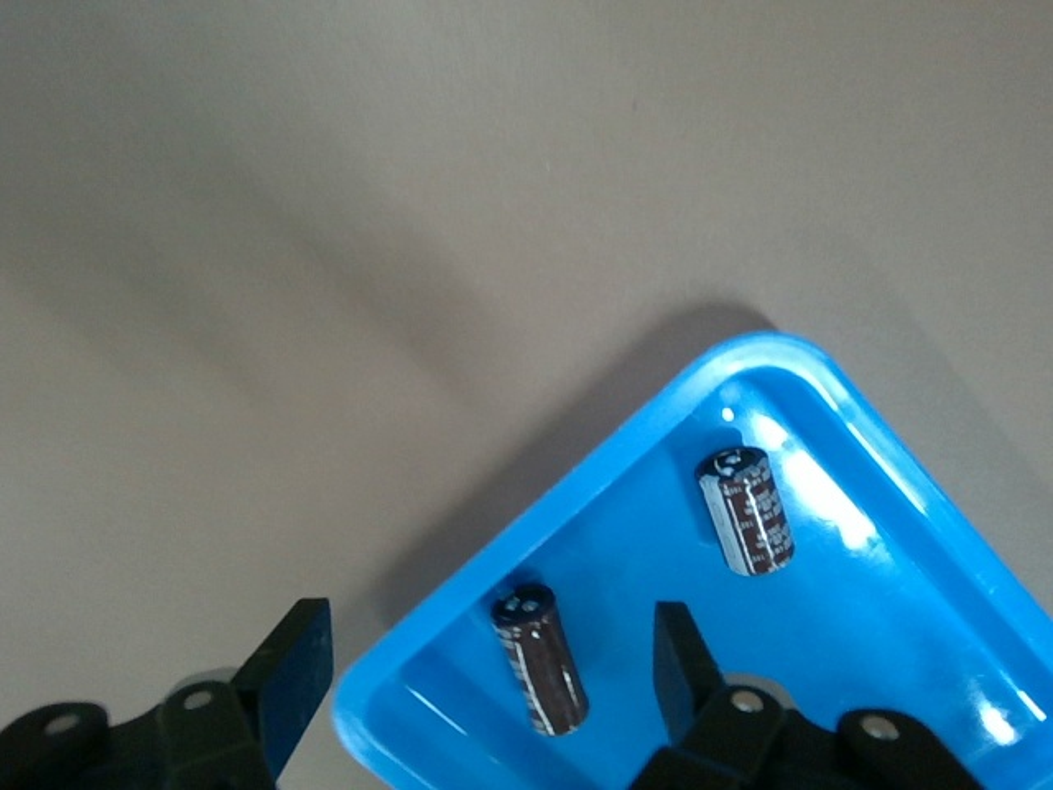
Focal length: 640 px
### Sanity check: how long is the dark brown cylindrical capacitor seen at x=524, y=616 really?
roughly 6.8 centimeters

### how far away is the dark brown cylindrical capacitor seen at x=524, y=616 from the tray seen at x=894, y=609
roughly 17.4 centimeters

### Can you tell how far the dark brown cylindrical capacitor seen at x=524, y=616 is from the camera?
roughly 26.5 centimeters

### Could you tell me the width of the dark brown cylindrical capacitor seen at x=524, y=616?
roughly 2.4 centimeters

